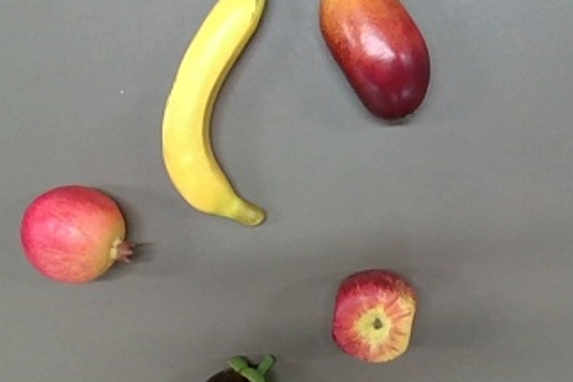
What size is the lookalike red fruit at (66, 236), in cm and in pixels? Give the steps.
Actual size ≈ 7.8 cm
Edge pixels: (23, 251), (123, 218)
Size in the image = sqrt((123 - 23)^2 + (251 - 218)^2) = 105 px
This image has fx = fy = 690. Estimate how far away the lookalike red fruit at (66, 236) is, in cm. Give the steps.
Depth = focal length * actual size / size in the image = 690 * 7.8 / 105 = 51.3 cm
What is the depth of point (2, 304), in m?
0.604
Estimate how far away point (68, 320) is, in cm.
60.2
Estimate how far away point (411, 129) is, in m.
0.553
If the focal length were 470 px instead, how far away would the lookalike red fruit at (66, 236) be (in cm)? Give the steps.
Depth = focal length * actual size / size in the image = 470 * 7.8 / 105 = 34.9 cm
